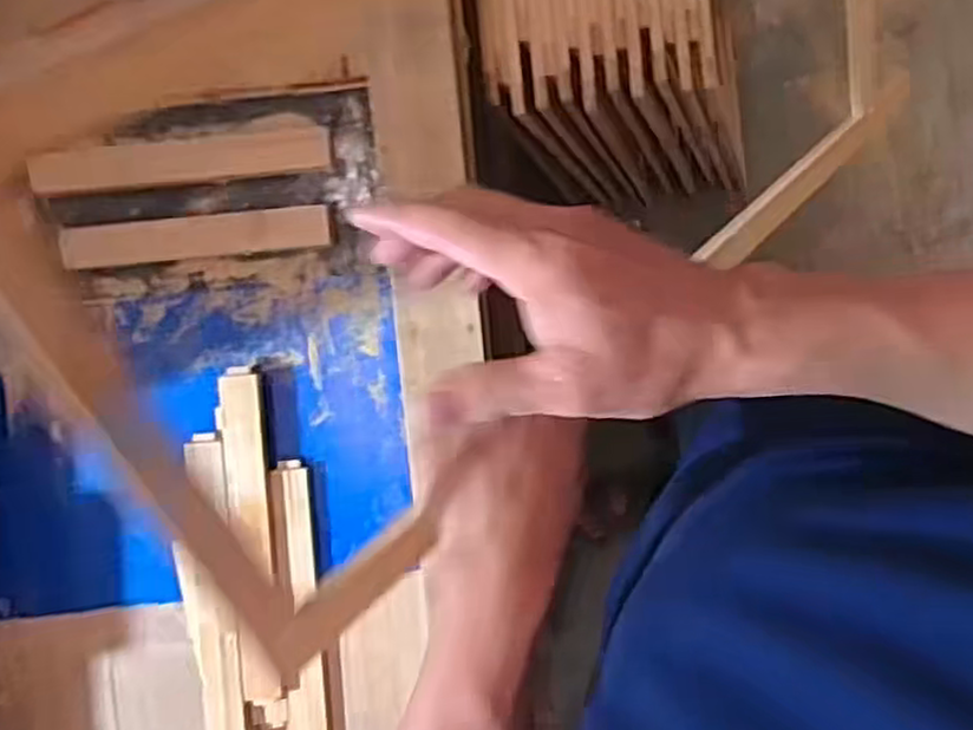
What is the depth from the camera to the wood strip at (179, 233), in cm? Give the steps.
Edge pixels: (60, 252), (333, 226)
True span across the view ≈ 20.8 cm
Apparent span = √((333 − 60)² + (252 − 226)²) = 274 px
Focal length ≈ 840 px
Depth = focal length × true span ÷ apparent span = 840 × 20.8 ÷ 274 = 63.8 cm
